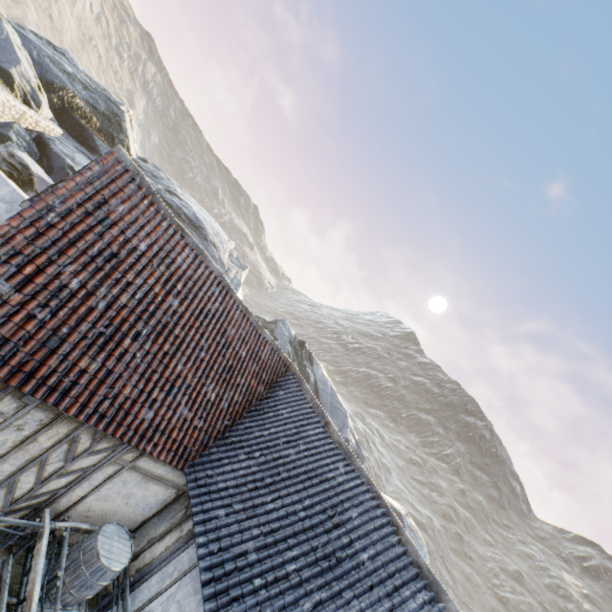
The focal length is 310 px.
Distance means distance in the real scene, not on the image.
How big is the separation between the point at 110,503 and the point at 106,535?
561mm

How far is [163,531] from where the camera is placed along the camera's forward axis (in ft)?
22.9

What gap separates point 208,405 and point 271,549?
3216 millimetres

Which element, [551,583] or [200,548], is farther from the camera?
[551,583]

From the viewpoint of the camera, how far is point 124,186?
6.09m

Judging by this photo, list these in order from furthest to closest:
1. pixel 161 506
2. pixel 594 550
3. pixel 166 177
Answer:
pixel 594 550
pixel 166 177
pixel 161 506

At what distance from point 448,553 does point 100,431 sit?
57.9m

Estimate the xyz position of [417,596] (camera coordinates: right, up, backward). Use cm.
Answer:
(202, -525, -554)

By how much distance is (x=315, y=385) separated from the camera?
83.6 feet

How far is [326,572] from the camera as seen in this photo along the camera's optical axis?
220 inches

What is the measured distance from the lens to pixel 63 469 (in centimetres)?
552

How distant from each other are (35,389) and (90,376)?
76cm

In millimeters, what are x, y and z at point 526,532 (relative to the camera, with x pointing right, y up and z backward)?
(53303, -54691, -74000)

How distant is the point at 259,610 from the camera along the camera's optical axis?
16.1ft

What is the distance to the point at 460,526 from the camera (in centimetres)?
5531

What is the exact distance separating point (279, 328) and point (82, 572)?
21726 mm

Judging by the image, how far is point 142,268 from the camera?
629 cm

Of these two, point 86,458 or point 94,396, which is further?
point 86,458

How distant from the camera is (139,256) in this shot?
20.6ft

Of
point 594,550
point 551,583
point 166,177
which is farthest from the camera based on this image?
point 594,550

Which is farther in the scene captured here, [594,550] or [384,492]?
[594,550]

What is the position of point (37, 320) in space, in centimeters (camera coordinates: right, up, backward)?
(-409, -23, -467)

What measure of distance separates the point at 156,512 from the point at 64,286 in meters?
5.61
